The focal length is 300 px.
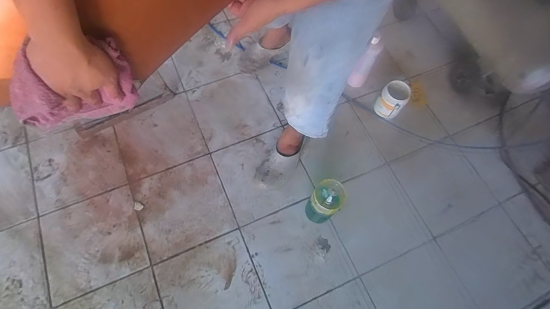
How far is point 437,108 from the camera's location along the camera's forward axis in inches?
52.62

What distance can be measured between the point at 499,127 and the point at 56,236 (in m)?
1.706

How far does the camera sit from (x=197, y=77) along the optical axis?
125.6cm

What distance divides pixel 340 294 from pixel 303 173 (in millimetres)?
433

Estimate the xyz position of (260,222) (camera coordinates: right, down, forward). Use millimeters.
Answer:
(-51, 241, 1046)

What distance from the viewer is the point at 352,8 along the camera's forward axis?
47.2cm

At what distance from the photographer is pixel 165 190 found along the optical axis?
1.069 meters

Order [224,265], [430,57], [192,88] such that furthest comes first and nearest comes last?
[430,57]
[192,88]
[224,265]

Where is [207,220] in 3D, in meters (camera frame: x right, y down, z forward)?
(-0.238, 0.232, 1.040)

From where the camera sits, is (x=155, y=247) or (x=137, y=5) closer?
(x=137, y=5)

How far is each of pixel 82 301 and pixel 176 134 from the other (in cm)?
62.7

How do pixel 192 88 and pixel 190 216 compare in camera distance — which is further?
pixel 192 88

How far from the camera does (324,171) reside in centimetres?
110.6

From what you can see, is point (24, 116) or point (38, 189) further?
point (38, 189)

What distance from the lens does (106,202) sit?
1.054 m

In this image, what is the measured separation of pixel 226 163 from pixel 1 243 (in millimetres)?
802

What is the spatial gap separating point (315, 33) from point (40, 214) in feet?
3.628

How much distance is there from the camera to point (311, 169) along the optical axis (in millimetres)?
1108

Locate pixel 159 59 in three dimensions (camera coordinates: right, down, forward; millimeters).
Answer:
(-197, -163, 505)

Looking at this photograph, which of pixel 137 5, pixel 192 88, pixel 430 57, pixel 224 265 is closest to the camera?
pixel 137 5

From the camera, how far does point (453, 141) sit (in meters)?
1.189

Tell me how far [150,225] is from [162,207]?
0.069m

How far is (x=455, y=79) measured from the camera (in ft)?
4.116
